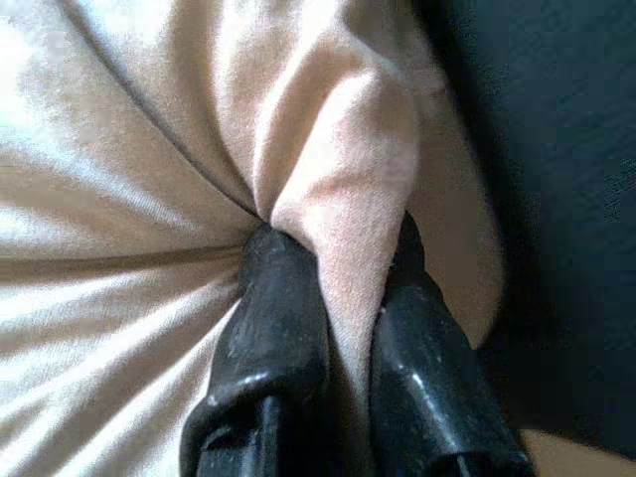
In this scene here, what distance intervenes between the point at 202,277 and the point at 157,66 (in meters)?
0.044

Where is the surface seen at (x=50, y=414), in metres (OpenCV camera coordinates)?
(-0.056, 0.038, 0.082)

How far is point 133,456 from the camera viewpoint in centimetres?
7.9

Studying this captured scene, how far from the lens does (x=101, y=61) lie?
0.243ft

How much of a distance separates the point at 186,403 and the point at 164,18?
75 millimetres

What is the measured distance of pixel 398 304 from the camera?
0.057 meters

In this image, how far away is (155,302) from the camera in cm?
8.8

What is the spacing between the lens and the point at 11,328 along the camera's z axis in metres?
0.085

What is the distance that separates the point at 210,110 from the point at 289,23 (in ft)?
0.070

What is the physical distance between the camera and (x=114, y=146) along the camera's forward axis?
0.074 m

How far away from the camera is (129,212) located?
80mm

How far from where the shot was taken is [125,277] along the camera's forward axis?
0.087m

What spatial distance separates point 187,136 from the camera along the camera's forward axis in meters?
0.075

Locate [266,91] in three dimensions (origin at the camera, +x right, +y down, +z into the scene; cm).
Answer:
(-0.9, -2.5, 7.0)

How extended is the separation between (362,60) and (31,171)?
0.065 metres

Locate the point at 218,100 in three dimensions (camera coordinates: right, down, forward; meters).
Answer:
(-0.018, -0.024, 0.073)
